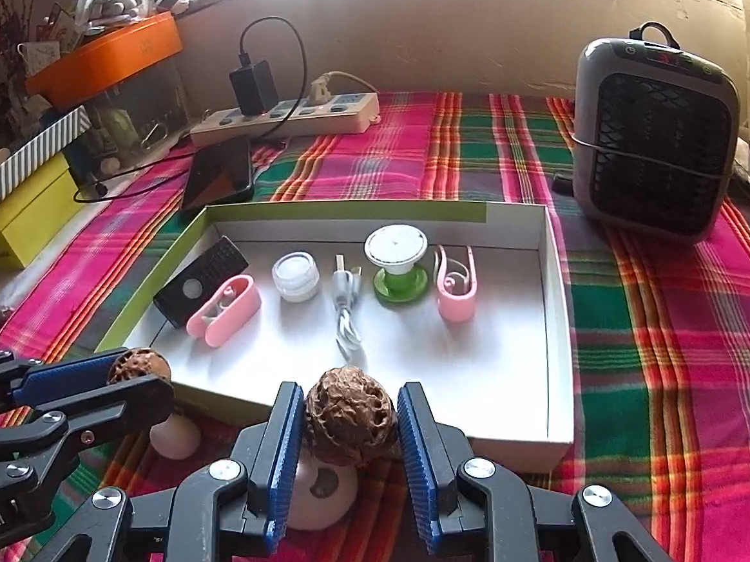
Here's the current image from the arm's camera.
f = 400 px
Operator: Width across the round white gadget @ (297,279), please. Answer in centimetres. Answer in JSON.
Robot: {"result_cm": 2.7}
Operator: Distance of the walnut @ (350,418) from the lens? Answer in centimetres. Answer in JSON.
Robot: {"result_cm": 10.4}
Operator: Taking depth into account, what's the distance between the small pale ball @ (322,488) and the walnut @ (350,418)? Answer in centimetres. Answer in JSON.
Robot: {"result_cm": 5.7}
